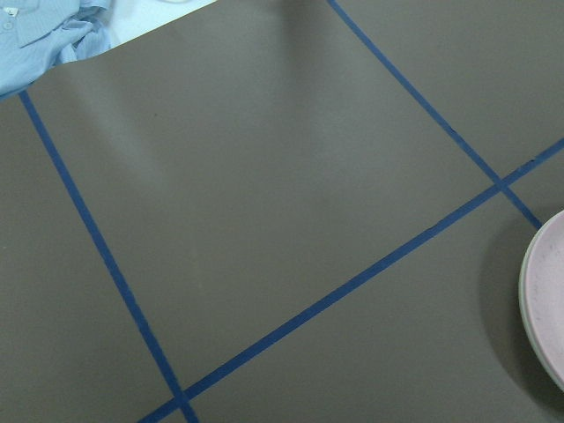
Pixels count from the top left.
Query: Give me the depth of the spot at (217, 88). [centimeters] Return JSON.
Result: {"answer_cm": 49.0}
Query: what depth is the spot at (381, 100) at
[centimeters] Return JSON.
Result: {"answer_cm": 48.7}
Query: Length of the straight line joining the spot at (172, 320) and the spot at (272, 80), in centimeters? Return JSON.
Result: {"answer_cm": 29.7}
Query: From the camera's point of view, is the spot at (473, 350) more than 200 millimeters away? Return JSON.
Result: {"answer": true}
